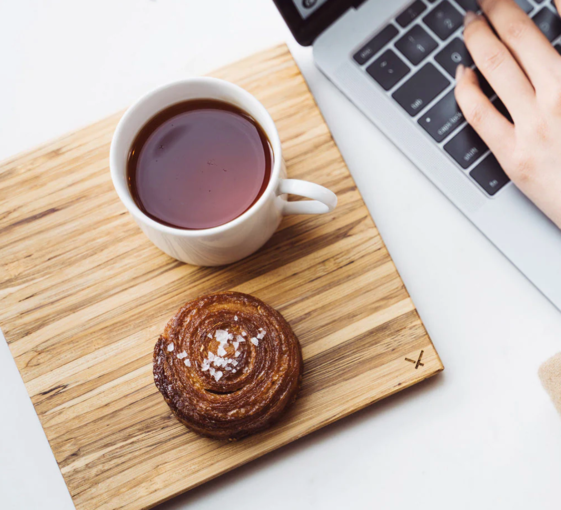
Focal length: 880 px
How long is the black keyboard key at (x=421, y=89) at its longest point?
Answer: About 1.1 inches
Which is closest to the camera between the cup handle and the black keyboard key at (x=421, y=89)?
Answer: The cup handle
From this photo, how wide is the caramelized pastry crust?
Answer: About 2.8 inches
